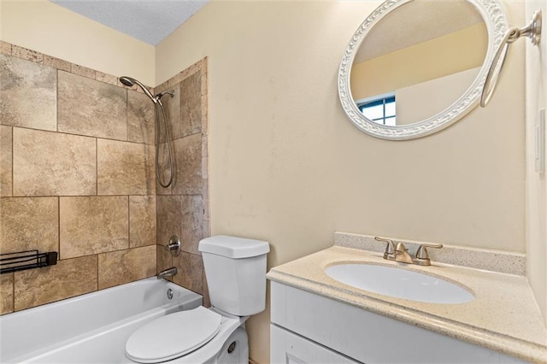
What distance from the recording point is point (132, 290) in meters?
2.10

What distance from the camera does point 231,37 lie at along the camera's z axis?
1.78m

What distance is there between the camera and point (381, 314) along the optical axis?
2.13 ft

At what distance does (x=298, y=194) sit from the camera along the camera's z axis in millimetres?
1403

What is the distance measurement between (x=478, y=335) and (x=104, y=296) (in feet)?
7.47

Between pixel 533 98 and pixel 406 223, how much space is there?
55 cm

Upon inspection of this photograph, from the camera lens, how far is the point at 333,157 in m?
1.27

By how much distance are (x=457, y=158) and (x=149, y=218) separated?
2308 mm

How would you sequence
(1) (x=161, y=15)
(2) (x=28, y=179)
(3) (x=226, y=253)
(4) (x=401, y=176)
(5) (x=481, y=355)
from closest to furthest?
(5) (x=481, y=355), (4) (x=401, y=176), (3) (x=226, y=253), (2) (x=28, y=179), (1) (x=161, y=15)

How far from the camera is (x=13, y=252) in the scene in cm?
168

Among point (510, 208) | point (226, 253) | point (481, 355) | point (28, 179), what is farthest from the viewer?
point (28, 179)

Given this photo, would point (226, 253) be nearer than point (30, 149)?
Yes

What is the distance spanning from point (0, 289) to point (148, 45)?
2162 millimetres

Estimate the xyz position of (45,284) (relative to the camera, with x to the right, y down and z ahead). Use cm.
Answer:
(-156, 70, 180)

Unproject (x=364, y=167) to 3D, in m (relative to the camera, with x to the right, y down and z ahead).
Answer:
(0.41, -0.06, 1.17)

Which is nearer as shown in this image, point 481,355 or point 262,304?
point 481,355

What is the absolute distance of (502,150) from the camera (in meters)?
0.88

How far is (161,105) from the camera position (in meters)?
2.26

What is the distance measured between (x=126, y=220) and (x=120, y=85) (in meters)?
1.14

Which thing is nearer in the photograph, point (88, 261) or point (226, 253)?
point (226, 253)

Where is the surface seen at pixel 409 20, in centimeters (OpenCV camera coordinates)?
(56, -66, 108)

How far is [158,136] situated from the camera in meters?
2.36

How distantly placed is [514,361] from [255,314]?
1339 millimetres
